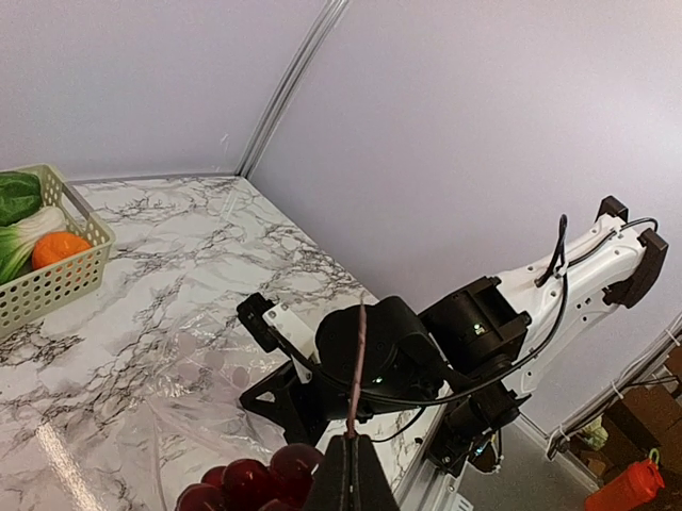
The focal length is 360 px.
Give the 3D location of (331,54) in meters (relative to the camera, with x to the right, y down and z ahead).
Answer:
(-0.037, -0.495, 0.758)

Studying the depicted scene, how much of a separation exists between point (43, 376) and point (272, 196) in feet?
2.342

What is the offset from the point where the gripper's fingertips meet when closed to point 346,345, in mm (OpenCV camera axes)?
(-2, 3, 147)

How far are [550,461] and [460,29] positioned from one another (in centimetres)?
92.7

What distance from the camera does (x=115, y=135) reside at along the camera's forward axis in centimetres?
55.4

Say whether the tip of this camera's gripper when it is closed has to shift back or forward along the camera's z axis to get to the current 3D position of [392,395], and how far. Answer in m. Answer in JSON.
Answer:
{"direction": "forward", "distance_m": 0.160}

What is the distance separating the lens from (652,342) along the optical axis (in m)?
0.537

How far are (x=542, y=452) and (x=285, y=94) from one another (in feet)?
3.351

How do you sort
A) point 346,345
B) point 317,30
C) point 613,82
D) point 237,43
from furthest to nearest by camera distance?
point 317,30 > point 237,43 > point 613,82 > point 346,345

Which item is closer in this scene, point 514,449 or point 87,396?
point 87,396

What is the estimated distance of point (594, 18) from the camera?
46.9 centimetres

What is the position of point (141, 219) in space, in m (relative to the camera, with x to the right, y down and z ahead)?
(-0.355, -0.074, 0.547)

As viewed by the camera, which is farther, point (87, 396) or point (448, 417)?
point (448, 417)

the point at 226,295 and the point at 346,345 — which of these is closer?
the point at 346,345

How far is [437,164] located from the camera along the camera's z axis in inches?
27.26

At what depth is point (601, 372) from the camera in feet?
1.973

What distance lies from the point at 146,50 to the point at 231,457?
64.0cm

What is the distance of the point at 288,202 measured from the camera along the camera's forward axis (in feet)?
2.912

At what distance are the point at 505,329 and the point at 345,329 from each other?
5.18 inches

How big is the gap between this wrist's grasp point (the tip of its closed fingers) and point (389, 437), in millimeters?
437

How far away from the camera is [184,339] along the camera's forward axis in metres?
0.426

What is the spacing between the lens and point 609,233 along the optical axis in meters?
0.306

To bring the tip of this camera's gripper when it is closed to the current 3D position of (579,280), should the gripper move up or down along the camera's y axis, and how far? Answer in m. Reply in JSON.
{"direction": "up", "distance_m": 0.037}

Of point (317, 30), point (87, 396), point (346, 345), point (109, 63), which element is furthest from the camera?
point (317, 30)

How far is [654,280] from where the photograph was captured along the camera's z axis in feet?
0.983

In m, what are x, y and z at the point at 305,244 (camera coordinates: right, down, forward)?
(-0.093, -0.041, 0.792)

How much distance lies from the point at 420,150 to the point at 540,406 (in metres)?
0.616
